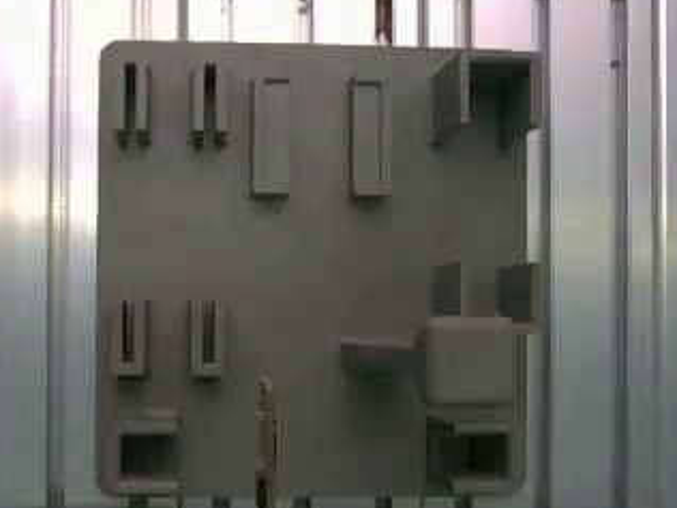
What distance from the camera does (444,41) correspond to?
0.441m

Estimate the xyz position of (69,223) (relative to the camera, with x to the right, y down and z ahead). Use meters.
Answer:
(-0.129, -0.015, 0.398)

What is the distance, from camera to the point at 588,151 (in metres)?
0.451

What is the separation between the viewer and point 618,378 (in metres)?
0.441

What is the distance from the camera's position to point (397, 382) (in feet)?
1.355

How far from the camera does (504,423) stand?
38.4 cm

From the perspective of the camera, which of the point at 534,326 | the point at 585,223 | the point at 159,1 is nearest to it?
the point at 534,326

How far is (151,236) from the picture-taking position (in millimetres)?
398

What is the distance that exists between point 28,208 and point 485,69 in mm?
222

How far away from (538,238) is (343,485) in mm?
156

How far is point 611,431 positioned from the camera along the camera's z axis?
437 millimetres

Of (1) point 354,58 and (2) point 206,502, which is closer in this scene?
(2) point 206,502

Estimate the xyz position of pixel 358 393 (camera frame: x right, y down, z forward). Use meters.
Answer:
(0.009, 0.067, 0.409)

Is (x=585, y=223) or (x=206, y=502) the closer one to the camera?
(x=206, y=502)

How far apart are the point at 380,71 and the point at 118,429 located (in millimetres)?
208

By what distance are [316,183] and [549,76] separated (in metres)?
0.132

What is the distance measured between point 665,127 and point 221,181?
227 mm

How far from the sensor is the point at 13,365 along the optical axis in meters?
0.387

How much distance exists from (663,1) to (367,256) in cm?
20.3

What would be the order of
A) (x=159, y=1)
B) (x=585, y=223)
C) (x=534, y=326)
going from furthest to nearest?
(x=585, y=223) > (x=159, y=1) > (x=534, y=326)

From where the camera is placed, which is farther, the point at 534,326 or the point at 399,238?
the point at 399,238

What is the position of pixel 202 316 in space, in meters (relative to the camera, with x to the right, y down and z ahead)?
(-0.063, 0.029, 0.387)

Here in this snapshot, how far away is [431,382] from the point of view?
0.902 ft
